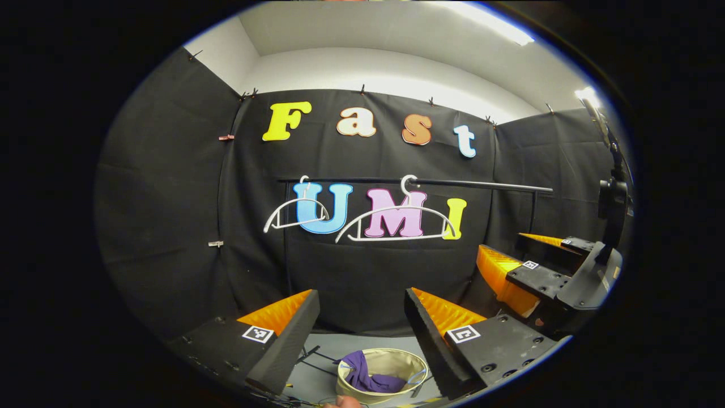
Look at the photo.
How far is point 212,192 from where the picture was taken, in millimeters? 817 millimeters
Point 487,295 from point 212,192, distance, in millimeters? 2105 millimeters
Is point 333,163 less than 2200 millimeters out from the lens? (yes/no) yes
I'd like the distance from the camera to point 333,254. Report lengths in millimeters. 1032 millimeters
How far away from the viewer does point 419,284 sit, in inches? 43.7 inches
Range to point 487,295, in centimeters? 101.2 centimeters
